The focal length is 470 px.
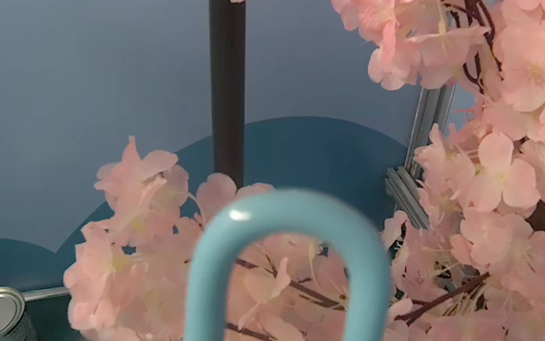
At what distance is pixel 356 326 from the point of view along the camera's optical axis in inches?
2.92

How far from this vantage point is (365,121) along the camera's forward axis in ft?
2.414

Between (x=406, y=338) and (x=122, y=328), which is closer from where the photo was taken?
(x=122, y=328)

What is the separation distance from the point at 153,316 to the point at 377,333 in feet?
0.630

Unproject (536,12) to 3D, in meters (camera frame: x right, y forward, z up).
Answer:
(0.136, 0.229, 0.075)

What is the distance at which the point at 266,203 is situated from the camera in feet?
0.231

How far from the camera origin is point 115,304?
0.233 meters

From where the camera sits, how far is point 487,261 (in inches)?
10.83

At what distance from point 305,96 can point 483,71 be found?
0.406 meters

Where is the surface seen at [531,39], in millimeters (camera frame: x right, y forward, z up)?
(132, 229, 62)

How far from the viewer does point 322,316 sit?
0.840 feet

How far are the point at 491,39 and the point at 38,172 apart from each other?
22.24 inches

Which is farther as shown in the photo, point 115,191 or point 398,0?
point 115,191

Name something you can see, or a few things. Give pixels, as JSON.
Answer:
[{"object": "light-blue wavy-barred hanger", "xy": [291, 209]}]

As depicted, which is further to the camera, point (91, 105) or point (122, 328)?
point (91, 105)

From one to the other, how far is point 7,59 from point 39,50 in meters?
0.036

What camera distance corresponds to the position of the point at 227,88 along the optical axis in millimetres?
295

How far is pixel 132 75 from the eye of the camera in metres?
0.585
